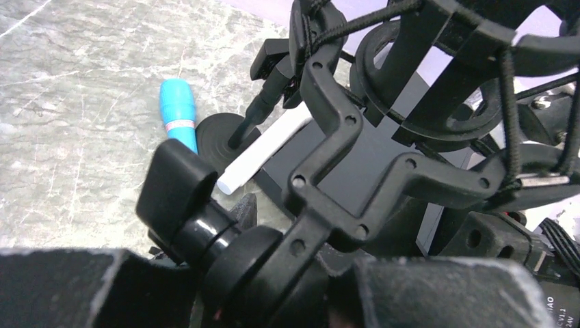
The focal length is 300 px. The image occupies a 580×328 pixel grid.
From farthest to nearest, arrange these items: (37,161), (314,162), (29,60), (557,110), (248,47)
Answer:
(248,47), (29,60), (37,161), (557,110), (314,162)

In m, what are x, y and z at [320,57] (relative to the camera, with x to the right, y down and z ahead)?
(0.013, -0.044, 0.118)

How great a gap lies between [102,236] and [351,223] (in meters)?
0.344

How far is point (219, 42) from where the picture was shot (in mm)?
492

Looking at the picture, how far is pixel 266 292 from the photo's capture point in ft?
0.229

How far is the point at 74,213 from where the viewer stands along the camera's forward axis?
1.082 feet

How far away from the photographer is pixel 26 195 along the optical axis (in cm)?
31.6

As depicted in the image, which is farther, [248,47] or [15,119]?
[248,47]

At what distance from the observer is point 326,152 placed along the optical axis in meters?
0.102

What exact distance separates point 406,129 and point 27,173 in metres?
0.392

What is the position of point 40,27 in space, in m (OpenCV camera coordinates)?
(-0.318, -0.177, 0.374)

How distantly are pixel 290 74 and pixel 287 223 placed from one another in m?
0.268

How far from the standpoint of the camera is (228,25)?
51.3cm

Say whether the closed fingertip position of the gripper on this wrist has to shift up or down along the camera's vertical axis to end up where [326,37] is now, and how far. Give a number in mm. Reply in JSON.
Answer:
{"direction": "up", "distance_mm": 69}

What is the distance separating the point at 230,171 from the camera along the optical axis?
0.377 m

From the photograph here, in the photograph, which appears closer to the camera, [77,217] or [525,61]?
[525,61]

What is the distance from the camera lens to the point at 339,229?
0.290ft

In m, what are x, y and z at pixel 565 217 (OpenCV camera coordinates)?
(0.380, 0.071, 0.402)

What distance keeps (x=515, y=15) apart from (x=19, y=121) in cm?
45.3

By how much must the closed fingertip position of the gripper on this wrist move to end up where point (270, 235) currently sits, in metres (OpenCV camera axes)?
(0.001, 0.001, -0.070)

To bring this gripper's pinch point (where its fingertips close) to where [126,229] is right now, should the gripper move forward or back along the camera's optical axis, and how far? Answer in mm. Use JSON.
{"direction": "forward", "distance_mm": 199}

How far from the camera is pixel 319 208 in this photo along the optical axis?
0.296ft

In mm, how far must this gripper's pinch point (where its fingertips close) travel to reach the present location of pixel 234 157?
279

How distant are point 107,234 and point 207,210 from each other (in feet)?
1.051

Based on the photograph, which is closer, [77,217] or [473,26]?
[473,26]

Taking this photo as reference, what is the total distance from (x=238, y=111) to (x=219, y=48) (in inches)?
4.59

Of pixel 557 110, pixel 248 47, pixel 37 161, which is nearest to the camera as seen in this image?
pixel 557 110
